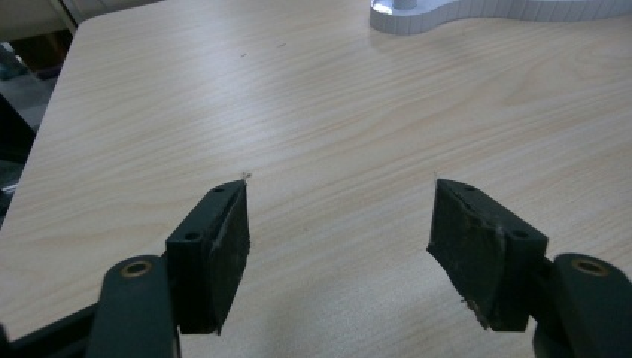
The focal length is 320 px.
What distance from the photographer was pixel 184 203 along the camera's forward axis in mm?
166

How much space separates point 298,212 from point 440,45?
216 mm

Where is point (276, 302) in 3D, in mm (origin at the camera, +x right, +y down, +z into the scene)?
(-15, 48, 126)

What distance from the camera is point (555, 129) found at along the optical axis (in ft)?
0.63

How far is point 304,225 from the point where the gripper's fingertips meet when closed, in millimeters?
44

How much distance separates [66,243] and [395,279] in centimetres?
15.3

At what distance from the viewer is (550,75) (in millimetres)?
235

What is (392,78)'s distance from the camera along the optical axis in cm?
24.5

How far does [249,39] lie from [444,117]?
0.673 ft

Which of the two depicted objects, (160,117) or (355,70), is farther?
(355,70)

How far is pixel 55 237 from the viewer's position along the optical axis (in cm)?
15.5

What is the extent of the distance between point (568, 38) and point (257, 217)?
1.015 ft

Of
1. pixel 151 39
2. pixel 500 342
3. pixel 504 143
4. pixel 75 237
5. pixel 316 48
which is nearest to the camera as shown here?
pixel 500 342

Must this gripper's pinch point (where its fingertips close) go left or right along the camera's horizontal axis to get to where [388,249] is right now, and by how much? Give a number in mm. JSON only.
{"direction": "right", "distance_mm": 21}

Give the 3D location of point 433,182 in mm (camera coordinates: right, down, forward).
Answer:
(61, 2, 166)

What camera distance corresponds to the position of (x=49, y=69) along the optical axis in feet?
5.06

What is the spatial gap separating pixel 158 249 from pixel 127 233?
0.88 inches

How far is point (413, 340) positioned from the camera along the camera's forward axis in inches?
4.46

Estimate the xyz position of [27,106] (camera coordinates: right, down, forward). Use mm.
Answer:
(-1242, -312, 1386)

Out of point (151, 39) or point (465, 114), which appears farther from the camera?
point (151, 39)

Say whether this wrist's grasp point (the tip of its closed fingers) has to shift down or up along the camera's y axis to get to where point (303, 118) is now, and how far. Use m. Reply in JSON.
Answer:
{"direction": "up", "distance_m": 0.046}

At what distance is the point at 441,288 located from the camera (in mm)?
126

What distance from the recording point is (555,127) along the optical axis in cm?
19.2

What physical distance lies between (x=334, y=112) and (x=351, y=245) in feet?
0.34

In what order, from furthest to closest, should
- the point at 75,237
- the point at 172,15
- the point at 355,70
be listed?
1. the point at 172,15
2. the point at 355,70
3. the point at 75,237

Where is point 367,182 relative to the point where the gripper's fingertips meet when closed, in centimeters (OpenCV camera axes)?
(1.7, -0.5, 5.6)

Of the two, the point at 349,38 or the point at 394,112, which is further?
the point at 349,38
